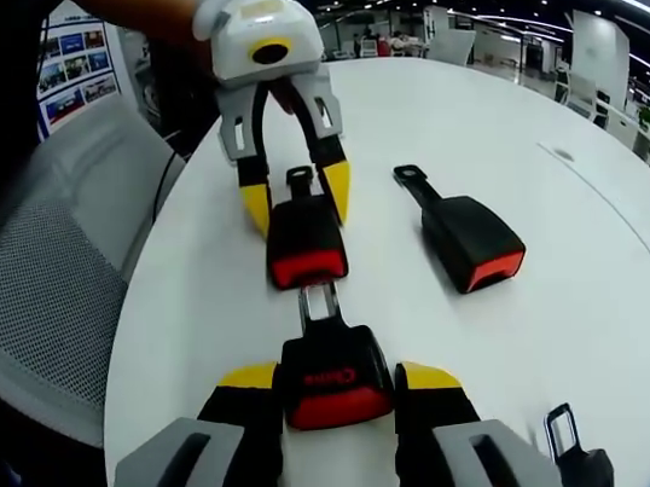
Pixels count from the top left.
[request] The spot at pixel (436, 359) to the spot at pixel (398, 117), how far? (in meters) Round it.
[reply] approximately 0.39 m
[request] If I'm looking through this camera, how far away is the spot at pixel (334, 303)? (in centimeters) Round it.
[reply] approximately 15 cm
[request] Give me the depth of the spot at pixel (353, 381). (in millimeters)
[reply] approximately 96 mm
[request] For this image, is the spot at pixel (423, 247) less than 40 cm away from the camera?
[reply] yes
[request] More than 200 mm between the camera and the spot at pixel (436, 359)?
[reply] no
